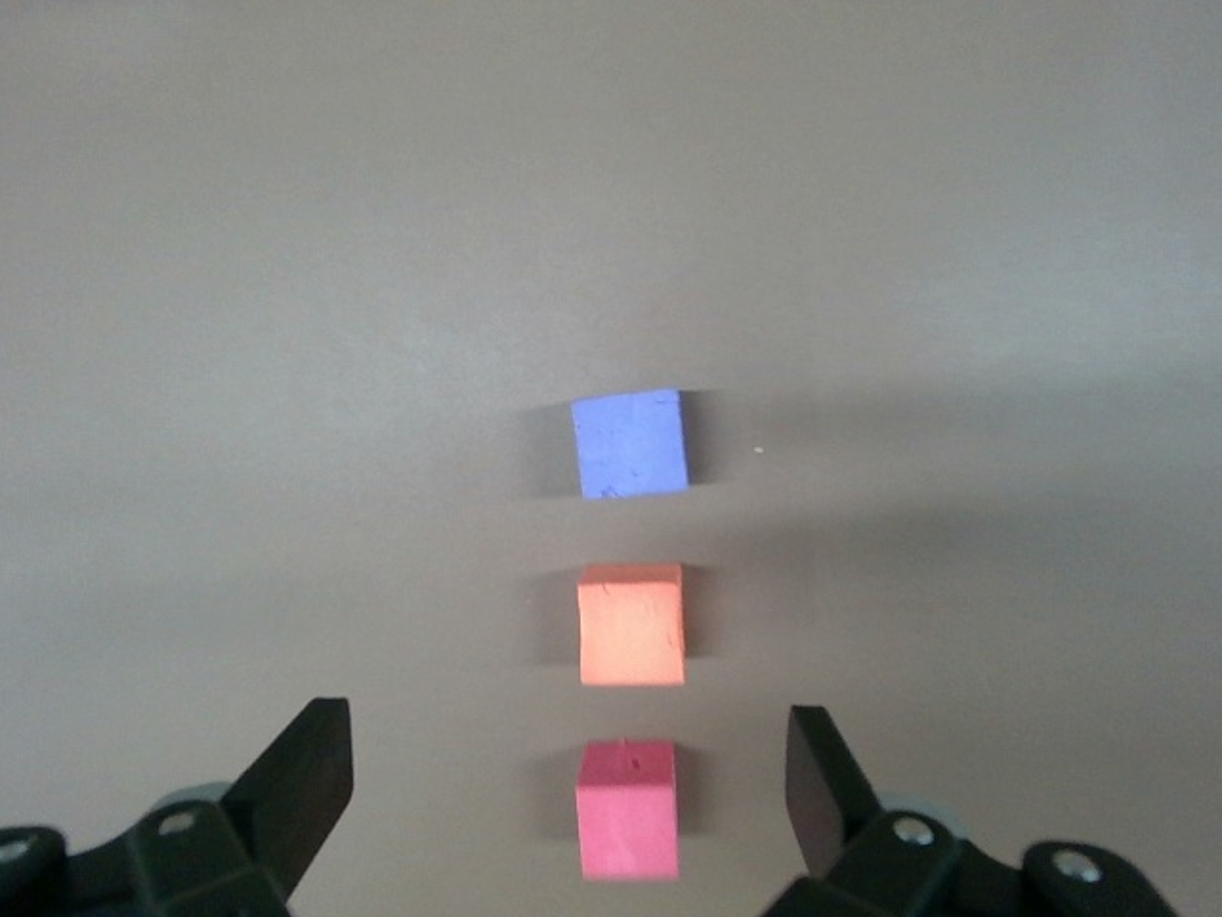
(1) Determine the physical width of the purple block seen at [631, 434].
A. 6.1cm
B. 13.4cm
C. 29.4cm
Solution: A. 6.1cm
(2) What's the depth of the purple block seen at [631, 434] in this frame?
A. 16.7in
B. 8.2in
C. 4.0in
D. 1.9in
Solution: A. 16.7in
